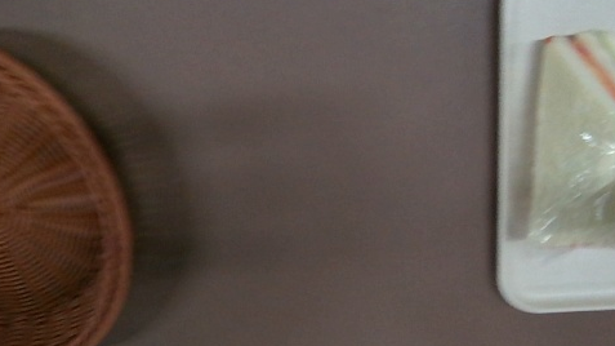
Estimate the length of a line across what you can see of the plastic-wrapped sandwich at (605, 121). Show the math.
Actual span ≈ 15.4 cm
Edge pixels: (600, 246), (609, 33)
Apparent span = sqrt((609 - 600)^2 + (246 - 33)^2) = 213 px
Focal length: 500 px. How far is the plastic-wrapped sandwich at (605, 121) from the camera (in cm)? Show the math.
Distance from the camera = focal length * actual span / apparent span = 500 * 15.4 / 213 = 36.2 cm
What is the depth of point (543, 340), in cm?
41.7
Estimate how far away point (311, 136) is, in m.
0.385
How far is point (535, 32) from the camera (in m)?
0.335
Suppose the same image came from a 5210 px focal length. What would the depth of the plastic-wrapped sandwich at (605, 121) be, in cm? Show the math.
Distance from the camera = focal length * actual span / apparent span = 5210 * 15.4 / 213 = 376.7 cm
